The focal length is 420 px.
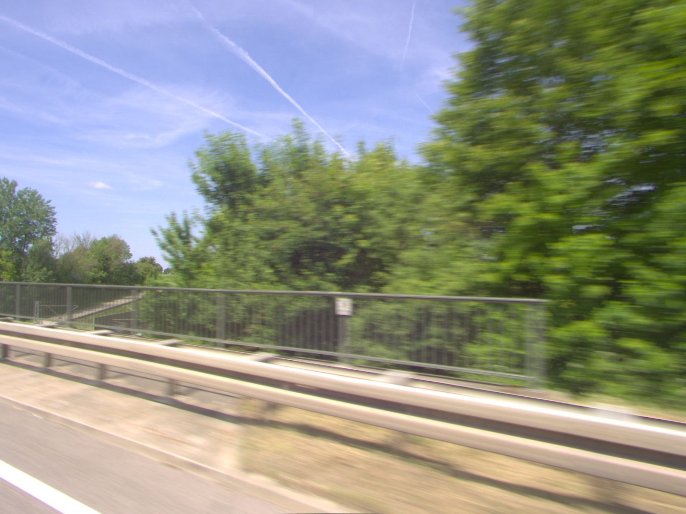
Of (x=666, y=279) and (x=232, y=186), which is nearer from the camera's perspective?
(x=666, y=279)

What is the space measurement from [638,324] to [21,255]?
7203cm

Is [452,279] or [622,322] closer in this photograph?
[622,322]

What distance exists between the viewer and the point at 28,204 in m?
58.2

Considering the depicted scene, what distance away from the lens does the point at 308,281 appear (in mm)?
8813

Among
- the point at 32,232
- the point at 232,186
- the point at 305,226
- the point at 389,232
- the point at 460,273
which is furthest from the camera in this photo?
the point at 32,232

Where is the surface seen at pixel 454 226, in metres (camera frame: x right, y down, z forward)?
(1.95, -0.50, 7.44)

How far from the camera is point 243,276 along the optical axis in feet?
33.4

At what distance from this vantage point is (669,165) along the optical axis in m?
5.51

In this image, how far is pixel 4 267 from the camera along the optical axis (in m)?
53.7

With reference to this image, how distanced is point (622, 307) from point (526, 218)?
63.1 inches

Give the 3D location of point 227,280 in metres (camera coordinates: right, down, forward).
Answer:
(-2.80, 0.55, 10.07)

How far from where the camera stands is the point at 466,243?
723cm

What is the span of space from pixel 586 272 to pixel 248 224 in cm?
736

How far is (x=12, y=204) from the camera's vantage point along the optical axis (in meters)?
59.7

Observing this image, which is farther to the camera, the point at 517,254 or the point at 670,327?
the point at 517,254

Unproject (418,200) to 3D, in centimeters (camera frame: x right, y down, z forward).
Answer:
(143, -103, 804)

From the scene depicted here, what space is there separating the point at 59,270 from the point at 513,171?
7467cm

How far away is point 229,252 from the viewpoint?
10652mm

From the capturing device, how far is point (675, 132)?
460cm

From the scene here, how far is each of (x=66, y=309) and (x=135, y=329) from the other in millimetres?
2756

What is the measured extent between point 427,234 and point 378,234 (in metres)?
1.52

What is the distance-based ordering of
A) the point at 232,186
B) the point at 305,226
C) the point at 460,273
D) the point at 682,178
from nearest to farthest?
1. the point at 682,178
2. the point at 460,273
3. the point at 305,226
4. the point at 232,186
